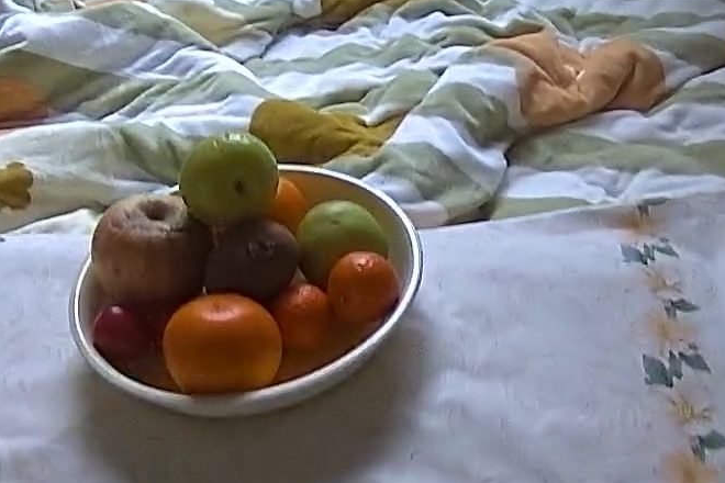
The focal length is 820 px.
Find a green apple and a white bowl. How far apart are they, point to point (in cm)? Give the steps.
Green apple: pixel (232, 175), depth: about 40.2 cm
White bowl: pixel (382, 333), depth: about 39.1 cm
Offset in the image plane: about 11.3 cm
Depth offset = 40.2 - 39.1 = 1.1 cm
Total distance = sqrt(offset in the image plane^2 + depth offset^2) = sqrt(11.3^2 + 1.1^2) = 11.4 cm
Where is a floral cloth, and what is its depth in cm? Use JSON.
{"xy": [508, 424], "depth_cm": 39.6}
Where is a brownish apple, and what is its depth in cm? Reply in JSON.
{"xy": [148, 250], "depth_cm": 39.8}
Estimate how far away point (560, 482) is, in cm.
37.2
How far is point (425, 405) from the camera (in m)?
0.405
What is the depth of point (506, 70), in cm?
92.3
